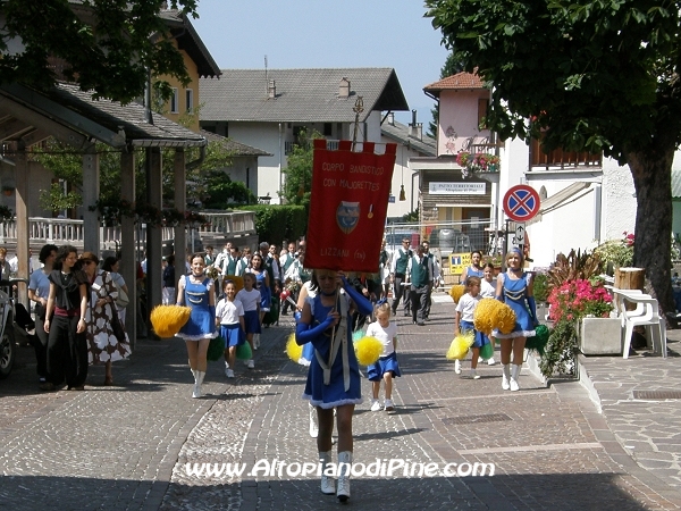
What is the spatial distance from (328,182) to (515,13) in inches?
376

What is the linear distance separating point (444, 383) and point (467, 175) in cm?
3087

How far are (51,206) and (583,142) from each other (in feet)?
83.7

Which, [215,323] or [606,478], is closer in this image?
[606,478]

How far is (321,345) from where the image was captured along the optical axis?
825cm

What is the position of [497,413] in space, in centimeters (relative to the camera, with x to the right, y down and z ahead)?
(174, 175, 1223)

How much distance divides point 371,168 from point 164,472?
333 cm

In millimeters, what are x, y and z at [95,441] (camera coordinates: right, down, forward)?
(-2360, 1791, 10695)

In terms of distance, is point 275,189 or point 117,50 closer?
point 117,50

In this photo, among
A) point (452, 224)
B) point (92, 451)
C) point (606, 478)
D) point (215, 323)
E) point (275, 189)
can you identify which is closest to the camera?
point (606, 478)

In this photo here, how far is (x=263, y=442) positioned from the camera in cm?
1094

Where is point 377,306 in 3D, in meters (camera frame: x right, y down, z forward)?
(0.43, 0.59, 12.97)

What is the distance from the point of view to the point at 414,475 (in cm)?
916

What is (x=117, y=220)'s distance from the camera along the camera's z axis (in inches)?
727

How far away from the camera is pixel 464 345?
1492 cm

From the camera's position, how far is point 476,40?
16.9 metres

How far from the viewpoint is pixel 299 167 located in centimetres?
6412

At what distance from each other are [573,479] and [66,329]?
7.38 metres

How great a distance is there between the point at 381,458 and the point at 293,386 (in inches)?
212

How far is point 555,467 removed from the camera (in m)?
9.17

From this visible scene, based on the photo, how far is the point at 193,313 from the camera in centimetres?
1380

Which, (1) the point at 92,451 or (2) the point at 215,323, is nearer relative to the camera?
(1) the point at 92,451

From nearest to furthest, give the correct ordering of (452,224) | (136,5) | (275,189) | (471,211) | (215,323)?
(215,323) < (136,5) < (452,224) < (471,211) < (275,189)
